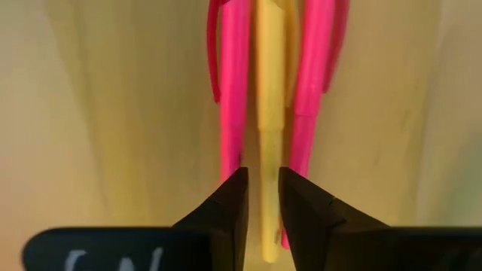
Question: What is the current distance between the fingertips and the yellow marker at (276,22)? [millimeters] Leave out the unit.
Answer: 65

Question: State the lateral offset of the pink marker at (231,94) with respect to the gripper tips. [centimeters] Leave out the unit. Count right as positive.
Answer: -1.5

